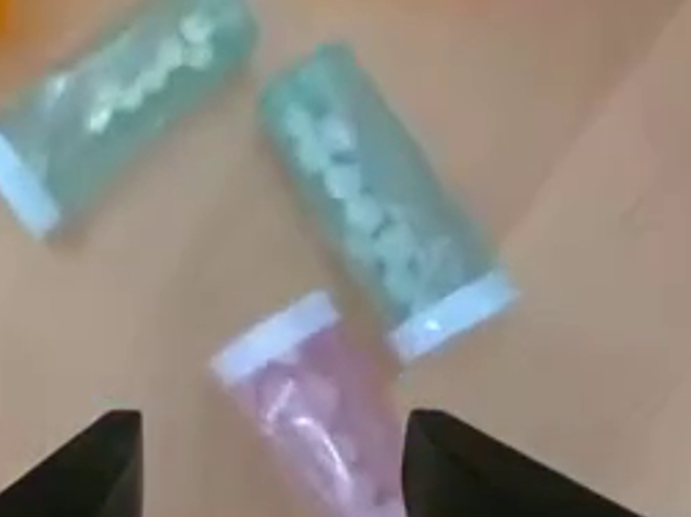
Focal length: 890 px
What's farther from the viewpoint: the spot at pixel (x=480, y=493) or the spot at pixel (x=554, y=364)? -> spot at pixel (x=554, y=364)
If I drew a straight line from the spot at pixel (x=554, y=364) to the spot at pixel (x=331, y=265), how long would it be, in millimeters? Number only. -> 52
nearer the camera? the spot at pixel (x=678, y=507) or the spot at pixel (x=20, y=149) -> spot at pixel (x=20, y=149)
